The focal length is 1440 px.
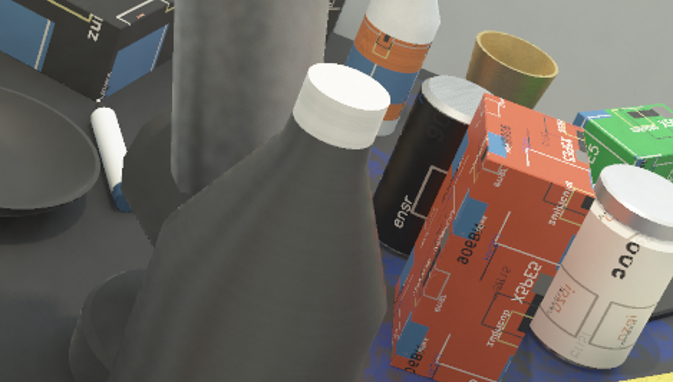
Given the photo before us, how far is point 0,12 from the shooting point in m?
1.068

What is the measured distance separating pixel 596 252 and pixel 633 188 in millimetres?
50

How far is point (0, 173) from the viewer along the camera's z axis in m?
0.939

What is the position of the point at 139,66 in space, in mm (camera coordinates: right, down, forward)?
(-150, -95, 1110)

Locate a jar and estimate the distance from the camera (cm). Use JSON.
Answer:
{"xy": [616, 267], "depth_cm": 94.7}

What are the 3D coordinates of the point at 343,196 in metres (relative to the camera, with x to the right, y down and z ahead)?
(0.002, 0.002, 0.495)

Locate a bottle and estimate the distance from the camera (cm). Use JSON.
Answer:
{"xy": [399, 32], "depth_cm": 113.3}

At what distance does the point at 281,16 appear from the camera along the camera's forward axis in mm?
660

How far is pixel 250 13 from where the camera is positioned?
65.6 centimetres

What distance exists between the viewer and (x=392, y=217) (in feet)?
3.351

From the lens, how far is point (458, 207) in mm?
875

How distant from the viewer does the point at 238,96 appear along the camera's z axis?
684 millimetres

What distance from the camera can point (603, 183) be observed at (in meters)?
0.953
